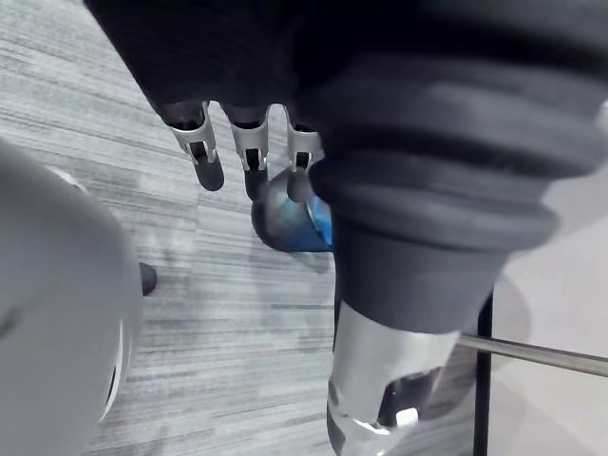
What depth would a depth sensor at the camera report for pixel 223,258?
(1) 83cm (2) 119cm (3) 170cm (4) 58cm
4
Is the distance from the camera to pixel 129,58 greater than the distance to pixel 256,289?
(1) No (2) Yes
1
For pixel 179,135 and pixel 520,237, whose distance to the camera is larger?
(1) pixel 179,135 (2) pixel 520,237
1
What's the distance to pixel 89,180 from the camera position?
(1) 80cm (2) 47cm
2
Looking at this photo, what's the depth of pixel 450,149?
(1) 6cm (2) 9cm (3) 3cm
1
